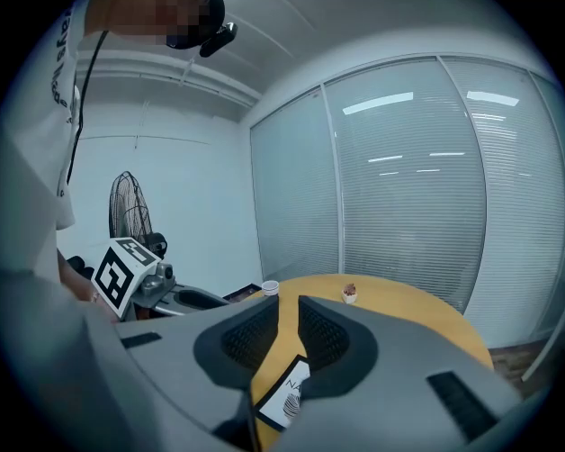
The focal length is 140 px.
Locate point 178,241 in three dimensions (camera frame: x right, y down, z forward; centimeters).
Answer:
(-110.3, 16.6, 124.2)

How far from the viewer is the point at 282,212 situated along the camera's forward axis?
1.465 metres

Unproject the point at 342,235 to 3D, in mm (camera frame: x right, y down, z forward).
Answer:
(494, 78, 1067)

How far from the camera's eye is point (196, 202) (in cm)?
138.2

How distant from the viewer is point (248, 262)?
183.2 centimetres

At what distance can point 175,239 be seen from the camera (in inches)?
48.22

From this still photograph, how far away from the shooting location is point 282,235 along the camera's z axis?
1.496 meters

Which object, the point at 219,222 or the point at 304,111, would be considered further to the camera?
the point at 219,222

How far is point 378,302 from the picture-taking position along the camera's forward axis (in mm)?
484

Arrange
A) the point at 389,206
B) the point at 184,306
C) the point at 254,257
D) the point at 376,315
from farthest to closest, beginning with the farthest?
the point at 254,257, the point at 389,206, the point at 184,306, the point at 376,315

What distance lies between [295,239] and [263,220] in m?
0.516

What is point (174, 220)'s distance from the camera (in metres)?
1.216

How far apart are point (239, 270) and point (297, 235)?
95.6 centimetres

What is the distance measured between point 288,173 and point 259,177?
0.451m

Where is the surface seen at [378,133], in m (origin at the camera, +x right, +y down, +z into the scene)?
(0.707, -0.685, 0.767)

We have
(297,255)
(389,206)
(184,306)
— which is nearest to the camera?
(184,306)

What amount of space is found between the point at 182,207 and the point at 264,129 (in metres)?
1.327

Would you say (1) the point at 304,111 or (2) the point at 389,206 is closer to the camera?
(2) the point at 389,206

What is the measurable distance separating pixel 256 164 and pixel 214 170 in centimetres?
53.5

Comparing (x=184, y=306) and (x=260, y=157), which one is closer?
(x=184, y=306)

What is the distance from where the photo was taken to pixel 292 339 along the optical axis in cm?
37.2

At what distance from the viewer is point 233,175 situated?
1694mm

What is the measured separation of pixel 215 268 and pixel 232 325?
171.2 cm
